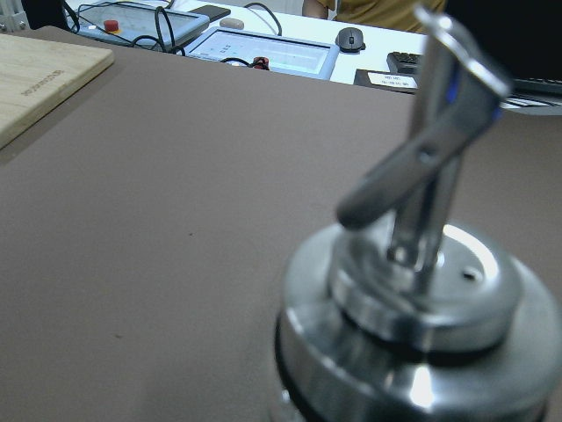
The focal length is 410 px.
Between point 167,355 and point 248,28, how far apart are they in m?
0.955

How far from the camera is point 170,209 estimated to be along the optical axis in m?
0.336

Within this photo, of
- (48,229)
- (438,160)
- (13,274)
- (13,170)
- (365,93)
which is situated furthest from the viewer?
(365,93)

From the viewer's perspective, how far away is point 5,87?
1.420 ft

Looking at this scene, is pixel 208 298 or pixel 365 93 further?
pixel 365 93

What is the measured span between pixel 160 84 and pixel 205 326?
0.360 m

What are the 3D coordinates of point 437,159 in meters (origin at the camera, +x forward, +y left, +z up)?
(0.137, -0.052, 0.017)

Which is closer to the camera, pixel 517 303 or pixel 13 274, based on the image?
pixel 517 303

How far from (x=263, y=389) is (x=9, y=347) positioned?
0.148 m

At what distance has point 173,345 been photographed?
0.797 ft

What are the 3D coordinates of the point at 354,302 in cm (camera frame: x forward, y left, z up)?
(15.6, -2.8, -3.6)

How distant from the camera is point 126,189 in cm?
35.0

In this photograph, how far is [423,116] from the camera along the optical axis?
0.144m

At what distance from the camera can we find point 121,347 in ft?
0.784

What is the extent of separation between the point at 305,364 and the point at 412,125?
100 mm

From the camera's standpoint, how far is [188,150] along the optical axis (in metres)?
0.404

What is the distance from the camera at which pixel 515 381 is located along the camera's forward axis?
14.4 cm

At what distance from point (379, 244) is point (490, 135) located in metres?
0.394

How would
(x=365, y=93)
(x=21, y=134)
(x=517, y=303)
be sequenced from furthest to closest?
1. (x=365, y=93)
2. (x=21, y=134)
3. (x=517, y=303)

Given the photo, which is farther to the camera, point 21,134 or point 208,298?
point 21,134

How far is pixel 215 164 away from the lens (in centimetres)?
39.0

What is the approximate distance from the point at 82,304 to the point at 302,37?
0.910 m

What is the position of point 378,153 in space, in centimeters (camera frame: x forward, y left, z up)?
(43.4, -10.4, 6.0)
